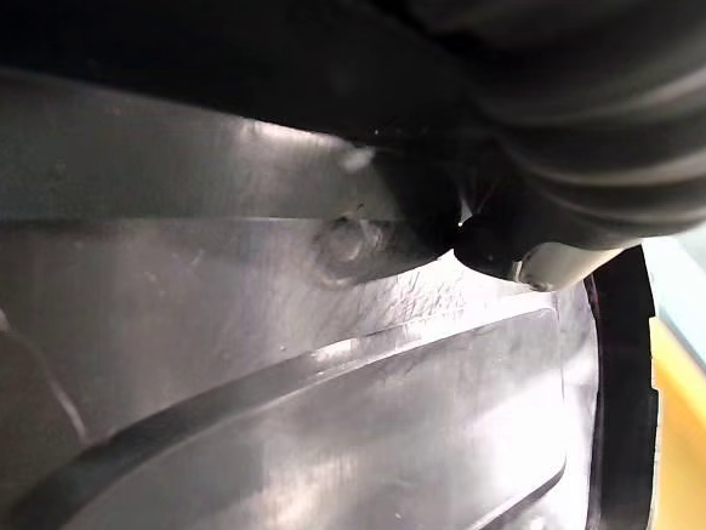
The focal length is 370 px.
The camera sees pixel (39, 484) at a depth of 2.1 inches.
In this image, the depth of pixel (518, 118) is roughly 1.9 inches.
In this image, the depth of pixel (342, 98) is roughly 2.6 inches.
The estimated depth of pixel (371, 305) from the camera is 3.5 inches.
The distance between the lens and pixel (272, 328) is 2.8 inches.
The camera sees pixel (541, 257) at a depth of 2.8 inches.
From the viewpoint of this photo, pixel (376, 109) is 2.7 inches away.
